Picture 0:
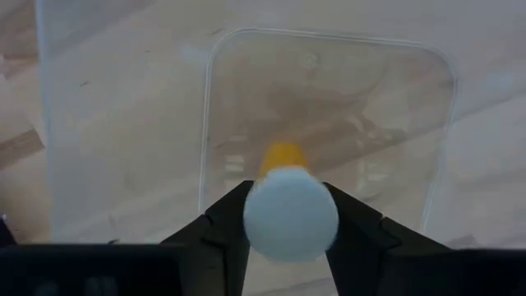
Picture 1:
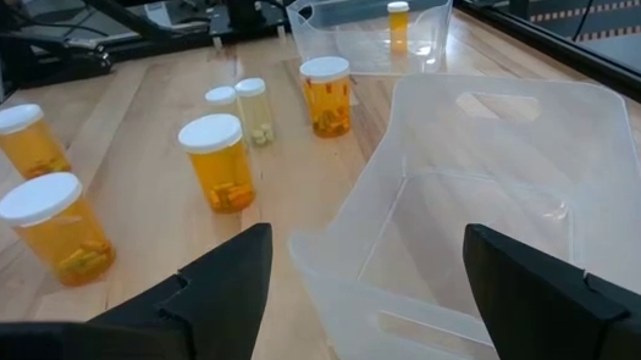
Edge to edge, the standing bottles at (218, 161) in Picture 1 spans 0.039m.
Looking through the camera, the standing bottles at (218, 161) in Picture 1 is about 0.280m away.
